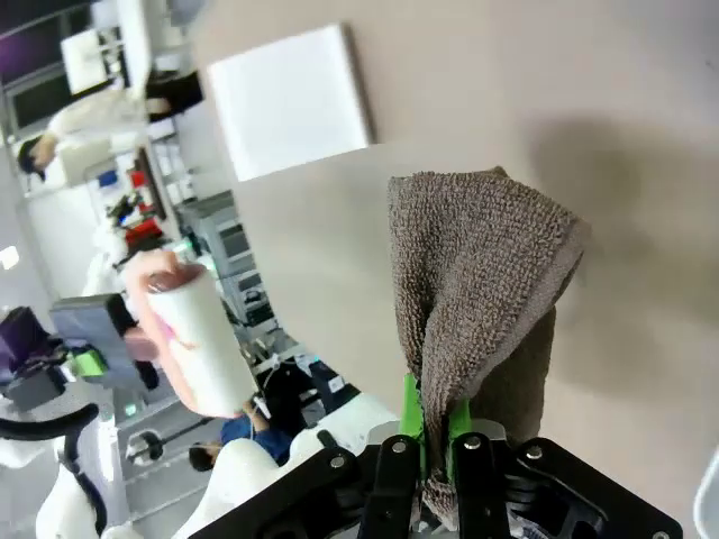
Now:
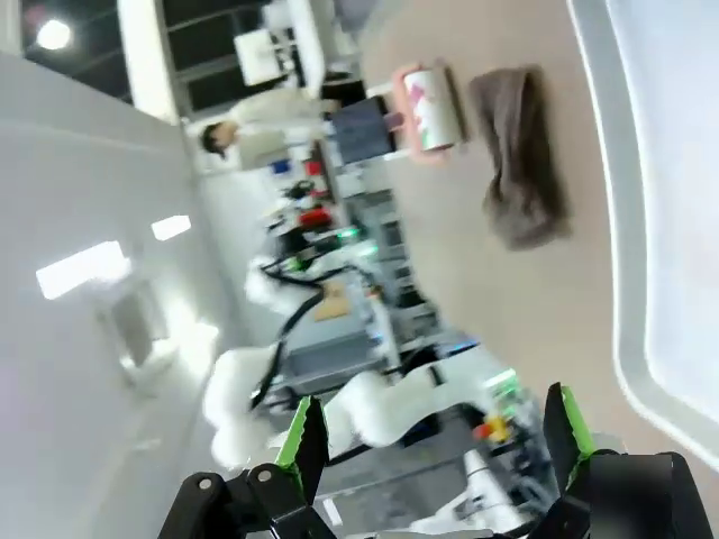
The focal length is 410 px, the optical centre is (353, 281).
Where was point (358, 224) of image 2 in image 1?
[193, 235]
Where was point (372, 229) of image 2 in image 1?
[208, 241]
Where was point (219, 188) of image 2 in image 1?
[45, 210]
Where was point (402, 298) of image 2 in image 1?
[251, 314]
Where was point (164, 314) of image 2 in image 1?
hidden
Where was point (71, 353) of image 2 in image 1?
out of view
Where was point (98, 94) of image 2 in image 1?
out of view
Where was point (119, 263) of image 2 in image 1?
out of view
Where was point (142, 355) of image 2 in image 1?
out of view
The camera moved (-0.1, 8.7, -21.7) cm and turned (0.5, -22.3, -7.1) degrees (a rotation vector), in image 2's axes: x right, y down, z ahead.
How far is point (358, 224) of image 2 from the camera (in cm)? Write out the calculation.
Same point in image 1: (193, 235)
Lens distortion: too large to triangulate
Depth by eye ≈ 251.8 cm
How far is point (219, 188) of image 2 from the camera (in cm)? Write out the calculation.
Same point in image 1: (45, 210)
Lens distortion: too large to triangulate
Depth by eye ≈ 486.8 cm
